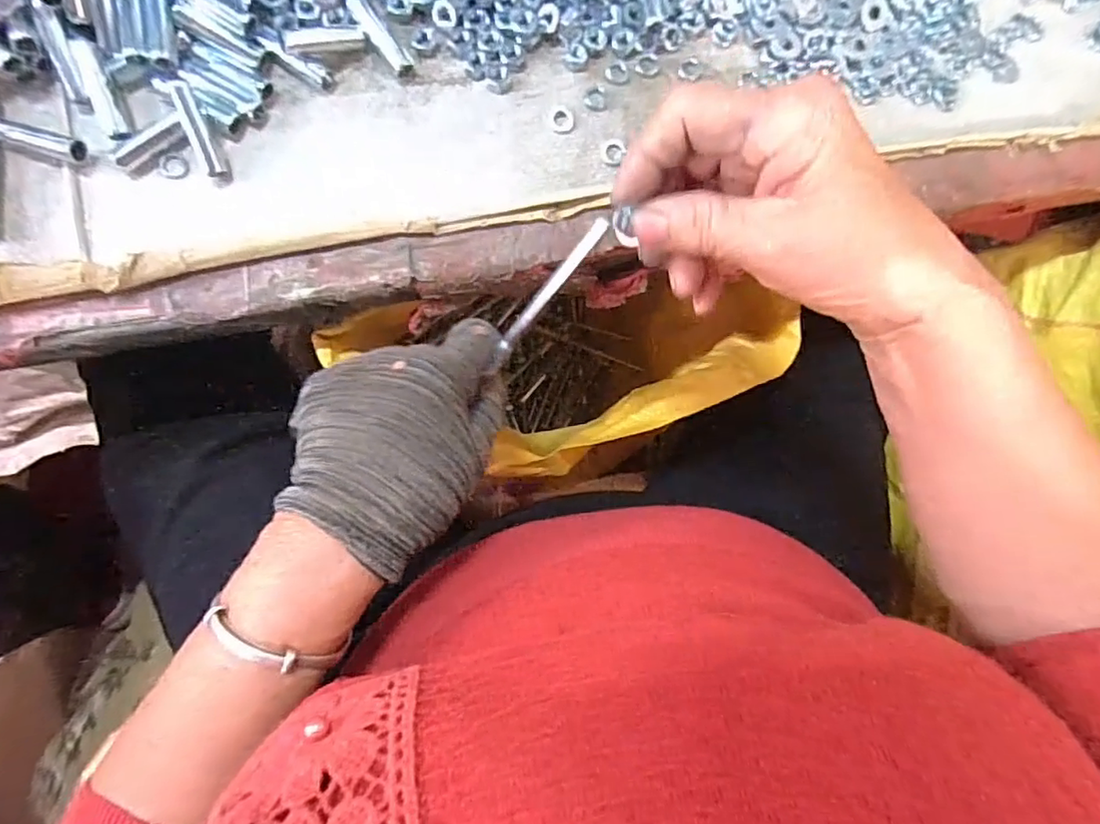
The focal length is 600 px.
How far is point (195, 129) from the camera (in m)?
0.297
